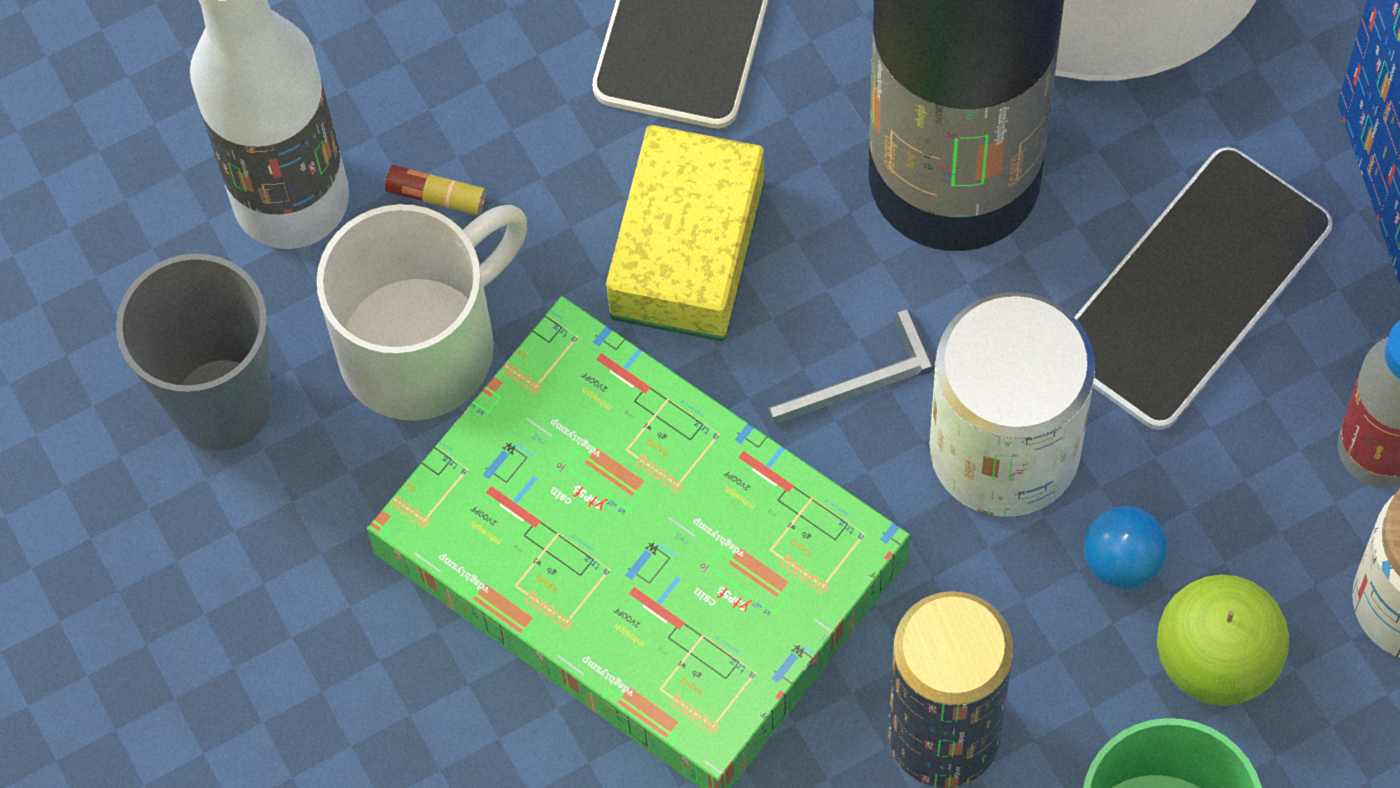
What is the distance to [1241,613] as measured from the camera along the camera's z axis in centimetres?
173.6

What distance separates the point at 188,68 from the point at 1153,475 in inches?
21.26

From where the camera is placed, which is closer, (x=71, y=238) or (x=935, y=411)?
(x=935, y=411)

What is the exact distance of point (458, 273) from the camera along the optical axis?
1846 mm

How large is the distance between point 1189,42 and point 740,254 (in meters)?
0.258

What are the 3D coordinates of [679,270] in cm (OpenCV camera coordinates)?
(-1.0, -6.1, 183.0)

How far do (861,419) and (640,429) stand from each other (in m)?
0.115

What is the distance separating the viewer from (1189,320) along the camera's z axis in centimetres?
184.7

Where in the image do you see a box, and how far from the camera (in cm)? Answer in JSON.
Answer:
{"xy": [640, 546], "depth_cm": 177.9}

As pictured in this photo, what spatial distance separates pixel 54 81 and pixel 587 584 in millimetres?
408

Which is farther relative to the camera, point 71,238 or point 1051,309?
point 71,238

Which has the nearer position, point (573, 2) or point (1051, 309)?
point (1051, 309)

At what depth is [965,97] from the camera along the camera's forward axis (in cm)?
172.1

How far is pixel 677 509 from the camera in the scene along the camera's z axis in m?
1.786

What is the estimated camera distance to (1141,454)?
1.829 metres

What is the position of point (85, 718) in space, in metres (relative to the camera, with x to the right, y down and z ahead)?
(-0.296, 0.156, 1.791)

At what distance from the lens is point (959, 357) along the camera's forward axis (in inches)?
68.19

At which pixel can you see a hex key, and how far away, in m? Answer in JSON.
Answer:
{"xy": [867, 380], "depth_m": 1.839}

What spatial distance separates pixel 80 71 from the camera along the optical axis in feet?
6.329
